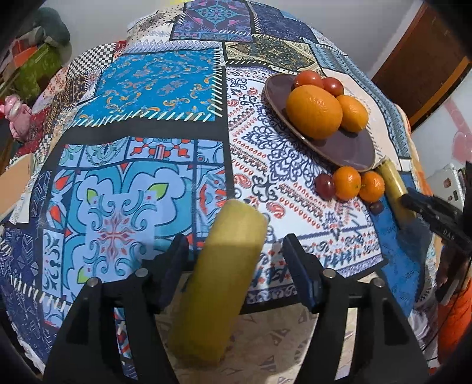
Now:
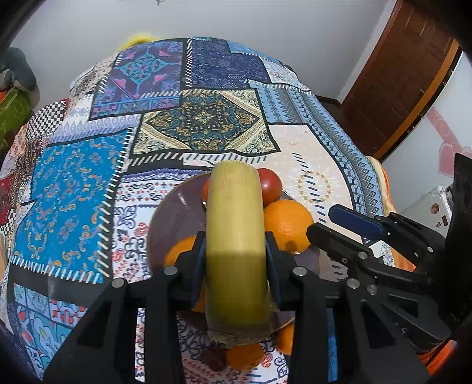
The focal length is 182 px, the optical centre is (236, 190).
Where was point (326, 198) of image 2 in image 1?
[368, 114]
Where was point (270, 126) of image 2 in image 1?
[322, 68]
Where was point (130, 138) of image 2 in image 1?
[219, 51]
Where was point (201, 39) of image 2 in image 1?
[257, 3]
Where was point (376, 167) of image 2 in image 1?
[400, 111]
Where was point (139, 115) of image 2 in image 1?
[220, 42]
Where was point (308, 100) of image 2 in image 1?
[346, 61]
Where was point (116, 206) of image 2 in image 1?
[228, 77]
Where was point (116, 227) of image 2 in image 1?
[229, 87]
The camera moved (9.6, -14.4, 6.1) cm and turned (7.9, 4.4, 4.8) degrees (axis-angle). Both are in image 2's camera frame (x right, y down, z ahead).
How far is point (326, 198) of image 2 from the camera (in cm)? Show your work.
In image 1: (368, 114)
Lens distortion: too large to triangulate
Depth ~ 24.5 cm
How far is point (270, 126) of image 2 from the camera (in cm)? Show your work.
In image 1: (322, 68)
Lens distortion: too large to triangulate
Depth ~ 32.8 cm
